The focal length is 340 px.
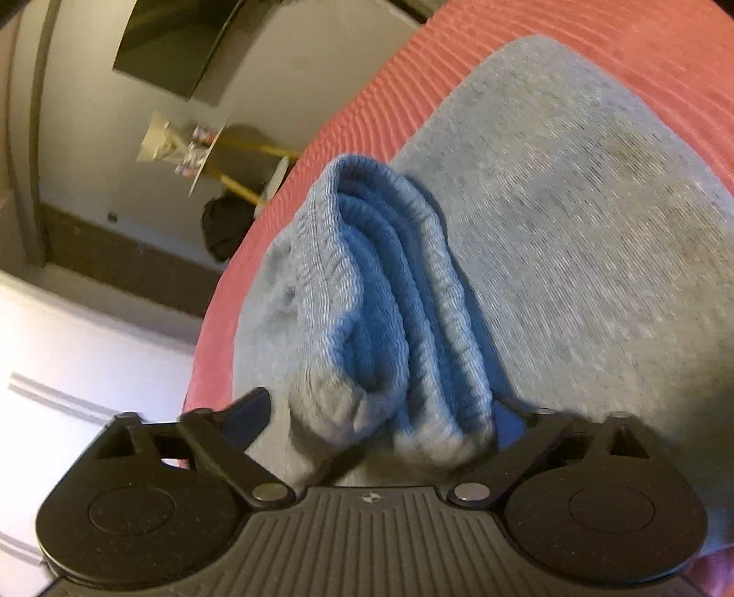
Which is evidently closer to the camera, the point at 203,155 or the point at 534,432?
the point at 534,432

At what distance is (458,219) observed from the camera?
0.563ft

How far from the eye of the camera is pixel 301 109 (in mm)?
1609

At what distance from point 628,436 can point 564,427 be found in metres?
0.019

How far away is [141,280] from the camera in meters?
2.874

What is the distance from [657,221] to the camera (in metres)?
0.089

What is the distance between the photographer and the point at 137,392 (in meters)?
1.784

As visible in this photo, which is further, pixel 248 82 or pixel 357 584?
pixel 248 82

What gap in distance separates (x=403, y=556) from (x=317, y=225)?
0.135m

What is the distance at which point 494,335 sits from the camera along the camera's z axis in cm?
14.0

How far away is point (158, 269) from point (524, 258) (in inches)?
132.85

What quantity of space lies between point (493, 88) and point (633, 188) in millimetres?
124

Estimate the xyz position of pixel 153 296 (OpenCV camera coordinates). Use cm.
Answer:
(-233.5, -17.5, 312.7)

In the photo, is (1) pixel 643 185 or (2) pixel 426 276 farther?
(2) pixel 426 276

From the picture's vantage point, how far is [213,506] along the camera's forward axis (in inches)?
1.99

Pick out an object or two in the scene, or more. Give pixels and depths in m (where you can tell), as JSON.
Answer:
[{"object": "bedspread", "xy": [528, 26]}, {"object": "wall-mounted television", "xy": [174, 41]}, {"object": "yellow-legged side table", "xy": [237, 156], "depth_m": 1.789}, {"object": "flat pants", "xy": [573, 229], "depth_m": 0.121}]

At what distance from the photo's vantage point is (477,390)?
0.121 meters

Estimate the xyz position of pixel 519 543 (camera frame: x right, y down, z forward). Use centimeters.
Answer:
(2.4, 3.8, 4.3)
